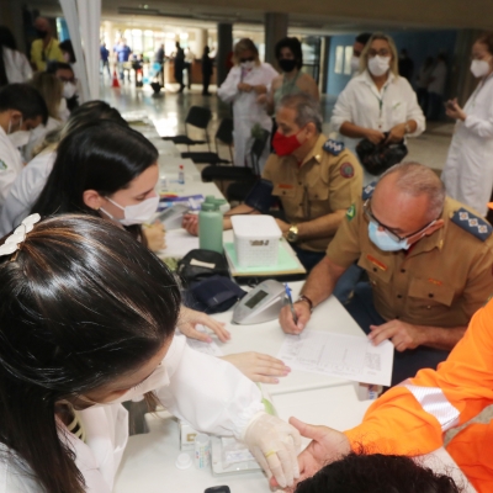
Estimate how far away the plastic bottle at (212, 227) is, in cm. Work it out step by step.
Endpoints: (215, 200), (215, 251)
Physical size ≈ 21.8 cm
Size in the image = 251 − 200 = 51 px
Focal length ≈ 480 px
Depth = focal length × physical size / size in the image = 480 × 21.8 / 51 = 205.2 cm
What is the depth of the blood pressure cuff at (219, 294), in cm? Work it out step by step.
Endpoints: (194, 309), (235, 283)
Physical size ≈ 16.8 cm
Size in the image = √((235 − 194)² + (309 − 283)²) = 49 px
Depth = focal length × physical size / size in the image = 480 × 16.8 / 49 = 164.6 cm
